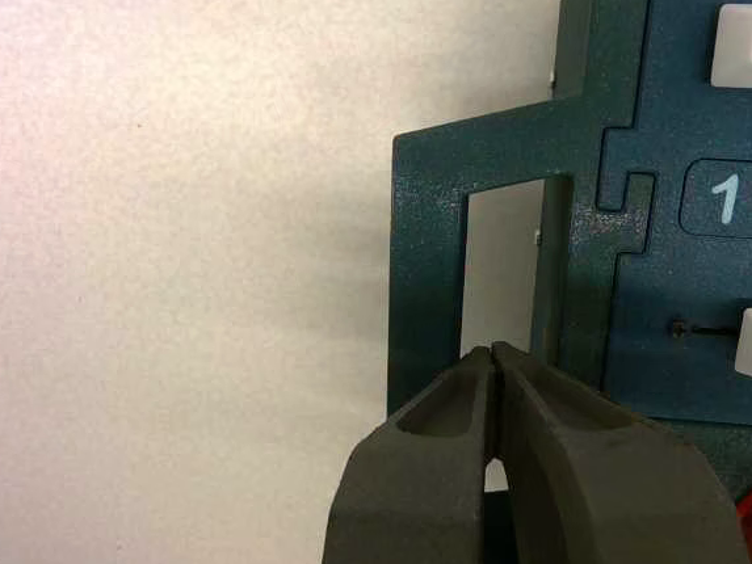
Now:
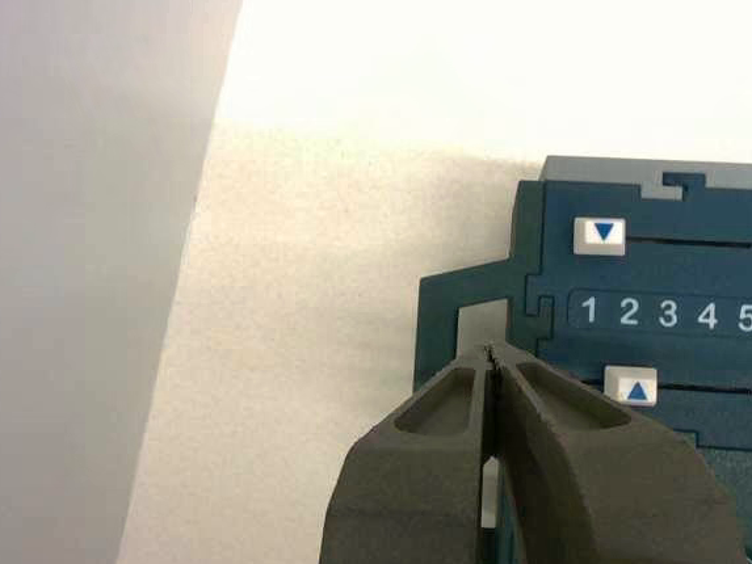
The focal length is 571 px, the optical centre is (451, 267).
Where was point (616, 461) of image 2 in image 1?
on the gripper
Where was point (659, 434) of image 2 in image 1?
on the gripper
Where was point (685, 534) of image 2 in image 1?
on the gripper
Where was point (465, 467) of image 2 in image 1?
on the gripper
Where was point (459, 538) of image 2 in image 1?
on the gripper
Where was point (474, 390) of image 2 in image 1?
on the gripper
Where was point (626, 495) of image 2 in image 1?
on the gripper
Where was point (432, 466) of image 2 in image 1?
on the gripper
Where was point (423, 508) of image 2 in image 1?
on the gripper
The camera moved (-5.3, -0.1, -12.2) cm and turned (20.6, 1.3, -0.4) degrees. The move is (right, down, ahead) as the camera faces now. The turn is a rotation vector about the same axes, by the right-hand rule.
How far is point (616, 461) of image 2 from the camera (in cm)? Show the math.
In image 1: it moves with the camera, so can't triangulate
Depth ≈ 7.8 cm
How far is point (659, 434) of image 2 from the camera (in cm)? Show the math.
In image 1: it moves with the camera, so can't triangulate
Depth ≈ 8.4 cm
